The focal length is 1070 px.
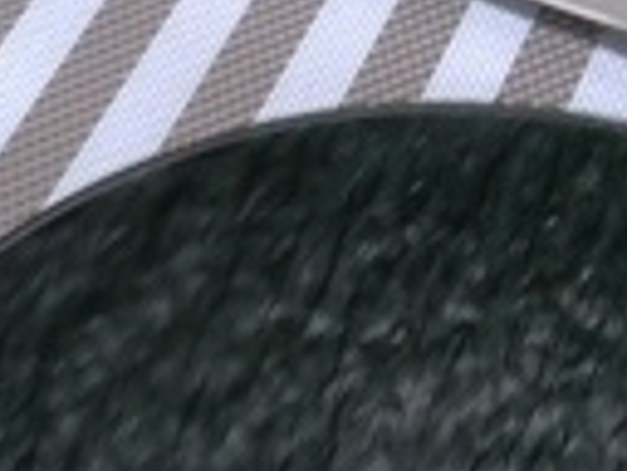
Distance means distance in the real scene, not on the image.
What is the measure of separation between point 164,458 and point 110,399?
0.42 inches

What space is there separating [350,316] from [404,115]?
3.0 centimetres

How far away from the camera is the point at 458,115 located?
0.16 m

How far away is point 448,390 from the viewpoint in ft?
0.50

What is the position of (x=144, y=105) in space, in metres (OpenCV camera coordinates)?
(-0.029, -0.022, 0.178)

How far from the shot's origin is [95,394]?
0.14 m

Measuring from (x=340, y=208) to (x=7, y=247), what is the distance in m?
0.05

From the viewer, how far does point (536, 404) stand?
154mm

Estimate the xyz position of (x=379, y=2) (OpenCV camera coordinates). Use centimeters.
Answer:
(1.1, -4.1, 19.2)

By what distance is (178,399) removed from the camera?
0.472 feet

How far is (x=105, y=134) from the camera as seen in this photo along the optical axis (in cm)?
17.5

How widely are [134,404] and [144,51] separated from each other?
0.07 meters

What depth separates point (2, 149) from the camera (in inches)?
6.76

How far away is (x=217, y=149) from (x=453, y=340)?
0.139 ft

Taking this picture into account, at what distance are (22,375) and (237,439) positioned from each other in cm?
3.0

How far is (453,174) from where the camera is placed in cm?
15.6

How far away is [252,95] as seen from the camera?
181 millimetres

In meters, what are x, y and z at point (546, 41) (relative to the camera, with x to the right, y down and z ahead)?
(0.039, -0.034, 0.193)
